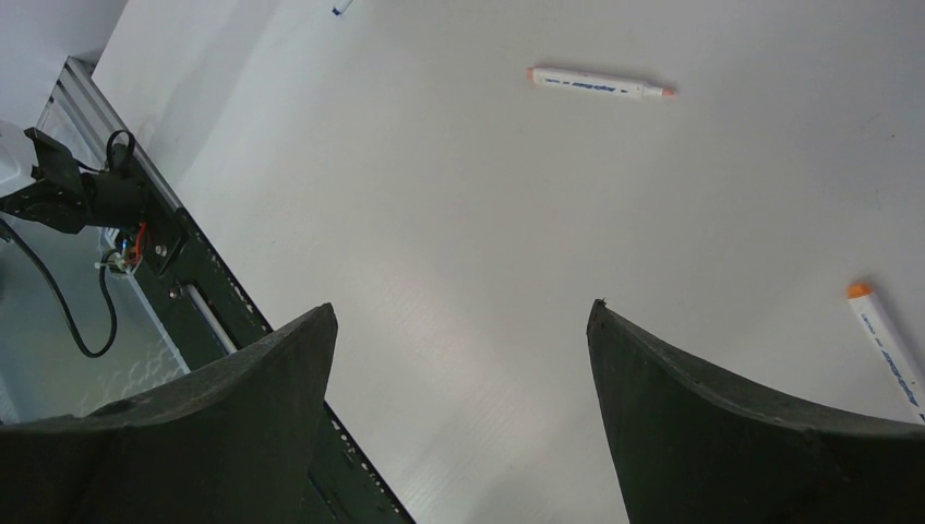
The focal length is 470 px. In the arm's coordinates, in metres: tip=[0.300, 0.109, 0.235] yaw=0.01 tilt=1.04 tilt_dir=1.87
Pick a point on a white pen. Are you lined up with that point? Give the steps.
White pen: at (624, 87)
Going straight down, the gripper lands at: (594, 307)
Offset right in the image ~ 0.027 m
Offset up in the image ~ 0.162 m
Image right, in the arm's axes = (cos(yaw), sin(yaw)) = (cos(0.01), sin(0.01)) = (1.000, 0.010)
Image up, in the arm's axes = (-sin(yaw), cos(yaw)) = (-0.010, 1.000)
Move = offset right * image right + offset up * image up = 0.027 * (1.000, 0.010) + 0.162 * (-0.010, 1.000) = (0.025, 0.162) m
Goal = tip + move = (0.300, 0.109) + (0.025, 0.162) = (0.325, 0.271) m
Distance to move = sqrt(0.025**2 + 0.162**2) = 0.164 m
Lined up (within 0.02 m)? 0.164 >= 0.02, so no
